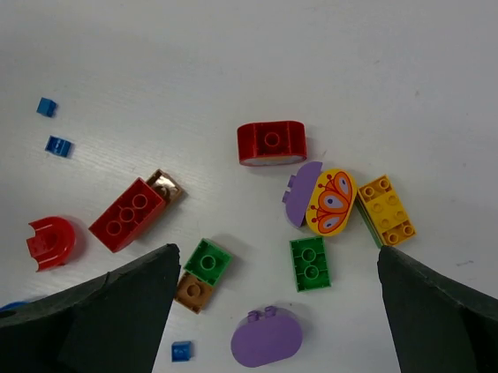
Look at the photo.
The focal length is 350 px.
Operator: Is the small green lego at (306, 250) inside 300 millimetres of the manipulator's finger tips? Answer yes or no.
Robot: yes
